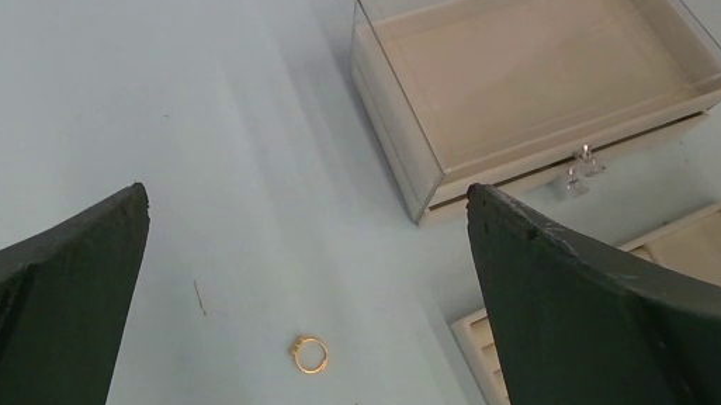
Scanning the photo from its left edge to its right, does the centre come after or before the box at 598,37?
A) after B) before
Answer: B)
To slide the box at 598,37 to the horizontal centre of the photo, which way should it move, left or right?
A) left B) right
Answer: A)
